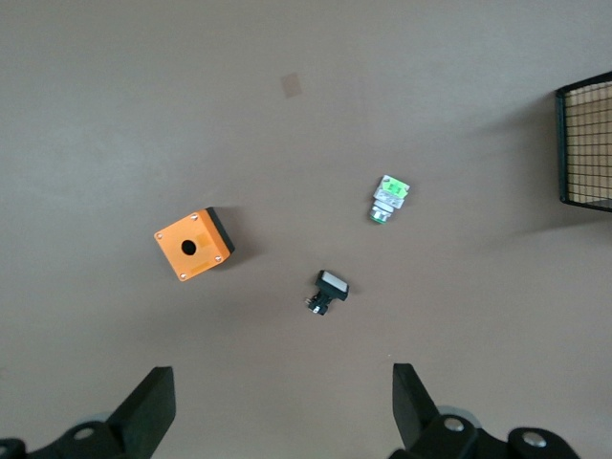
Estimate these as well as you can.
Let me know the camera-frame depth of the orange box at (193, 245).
0.51 m
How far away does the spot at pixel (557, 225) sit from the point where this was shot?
0.53 m
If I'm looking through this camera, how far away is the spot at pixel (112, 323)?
0.61 m
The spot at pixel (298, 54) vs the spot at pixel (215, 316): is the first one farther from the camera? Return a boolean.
False
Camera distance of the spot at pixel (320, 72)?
0.51 m
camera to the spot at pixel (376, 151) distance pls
0.52 m
